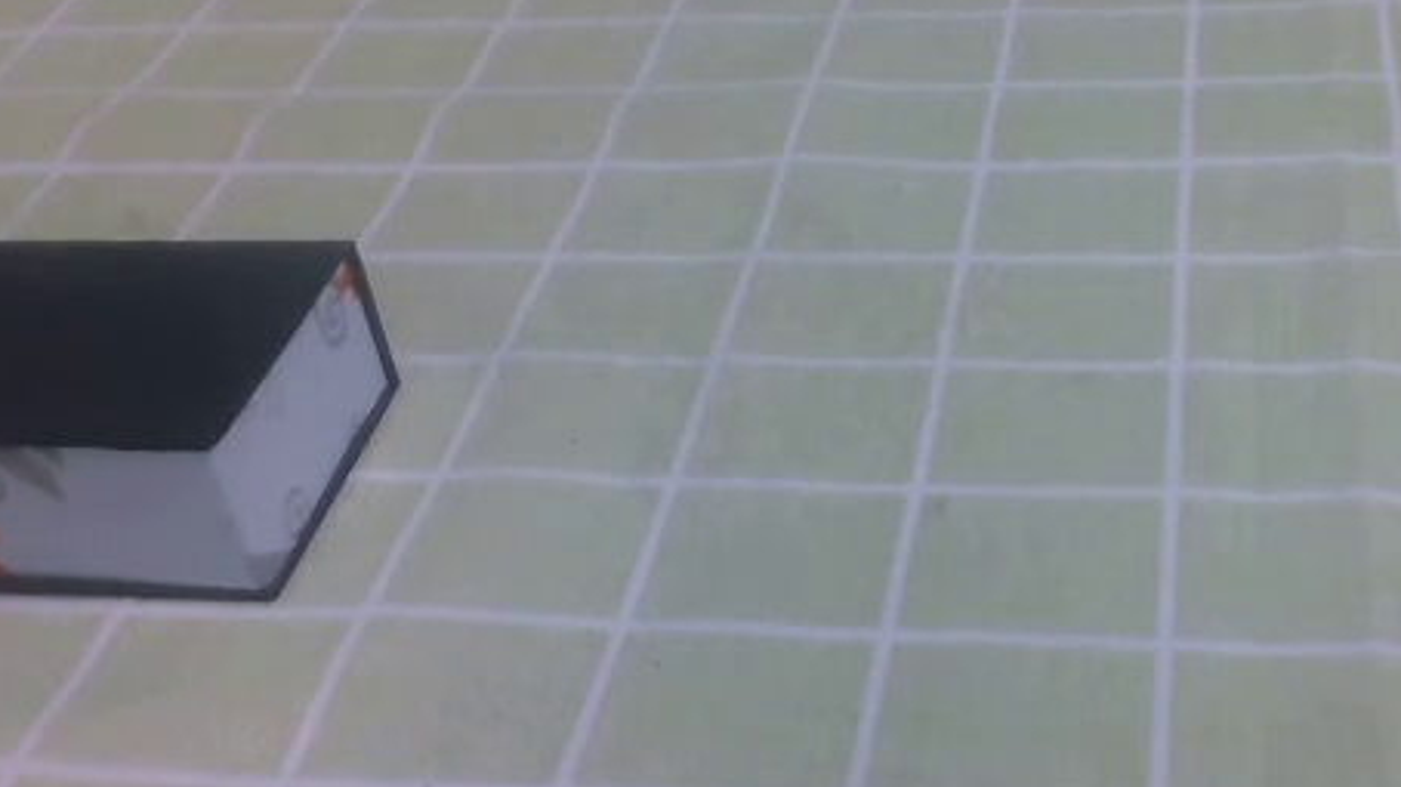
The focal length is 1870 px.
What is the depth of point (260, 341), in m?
0.355
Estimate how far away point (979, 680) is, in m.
0.326
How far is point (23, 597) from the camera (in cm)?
36.5
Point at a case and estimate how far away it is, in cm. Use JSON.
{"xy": [106, 374], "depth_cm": 35.2}
